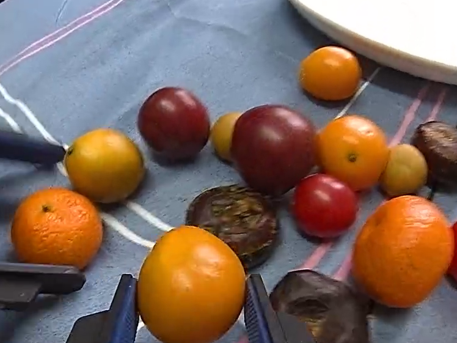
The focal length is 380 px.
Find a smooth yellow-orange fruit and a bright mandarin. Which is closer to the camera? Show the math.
Smooth yellow-orange fruit: pixel (190, 287), depth ≈ 10.4 cm
Bright mandarin: pixel (55, 227), depth ≈ 15.6 cm
Comparison: 10.4 < 15.6
Closer to the camera: smooth yellow-orange fruit
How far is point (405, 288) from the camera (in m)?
0.12
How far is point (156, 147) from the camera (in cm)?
19.8
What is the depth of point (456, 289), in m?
0.14
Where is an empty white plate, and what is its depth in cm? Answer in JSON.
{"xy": [404, 55], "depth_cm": 19.8}
